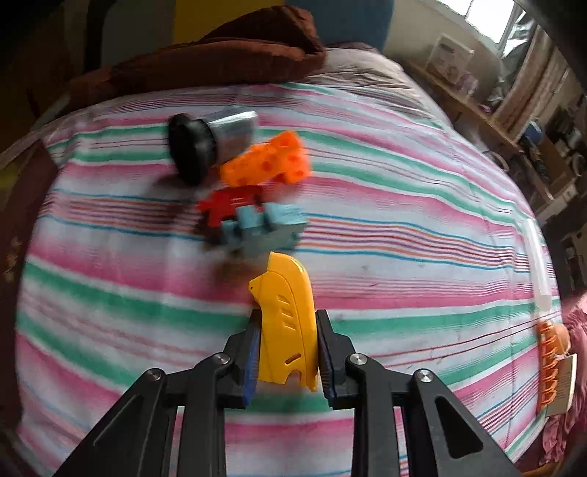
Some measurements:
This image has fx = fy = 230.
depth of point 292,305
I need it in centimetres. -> Close to 10.7 cm.
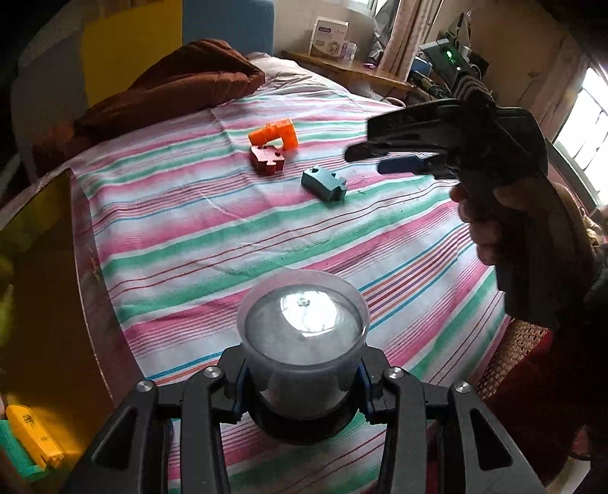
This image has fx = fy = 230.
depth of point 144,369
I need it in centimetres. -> Close to 12.1 cm.
